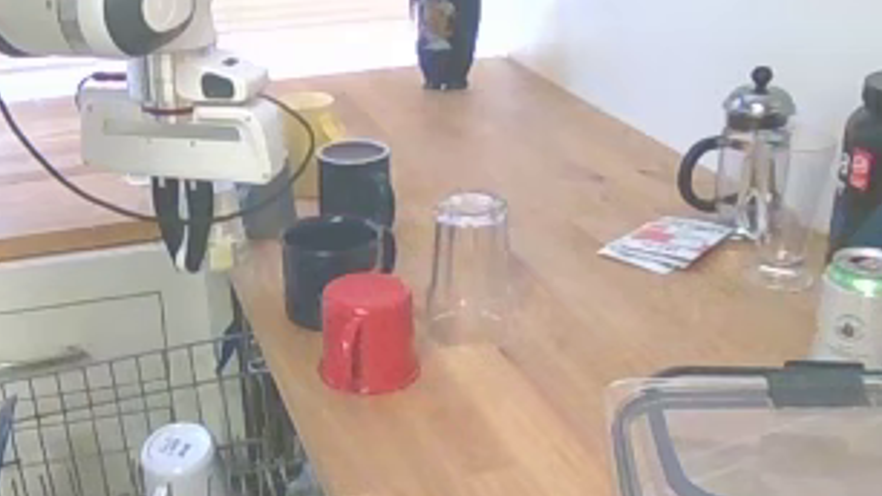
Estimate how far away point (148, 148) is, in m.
1.066
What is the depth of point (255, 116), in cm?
100.7
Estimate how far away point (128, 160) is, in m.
1.079
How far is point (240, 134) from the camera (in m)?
1.025
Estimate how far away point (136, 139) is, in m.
1.068
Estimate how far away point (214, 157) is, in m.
1.043
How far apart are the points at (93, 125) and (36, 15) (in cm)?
16.9
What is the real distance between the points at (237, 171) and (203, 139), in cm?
4.3
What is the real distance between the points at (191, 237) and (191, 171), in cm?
7.1
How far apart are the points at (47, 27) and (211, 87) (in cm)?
15.5
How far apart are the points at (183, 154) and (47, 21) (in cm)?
19.0
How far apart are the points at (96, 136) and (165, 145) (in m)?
0.074
